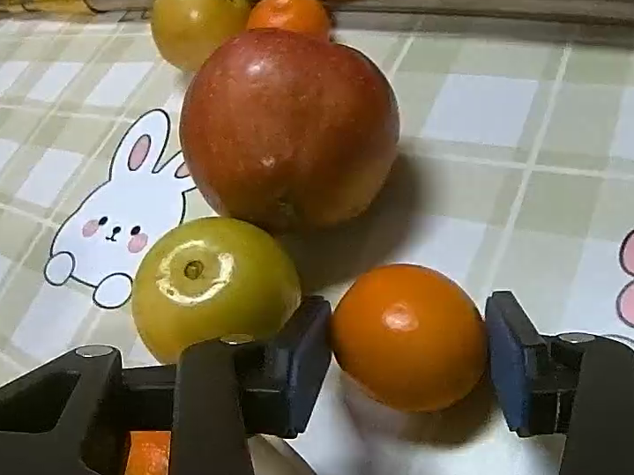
Starting at the red apple at (288,125) in the picture, would you move down or up to reach the bigger orange at (406,332)? -> down
In the photo, does the red apple at (288,125) lie right or left of the bigger orange at (406,332)? -> left
If the fingers spread to 15 millimeters, is the bigger orange at (406,332) too wide for them? -> yes
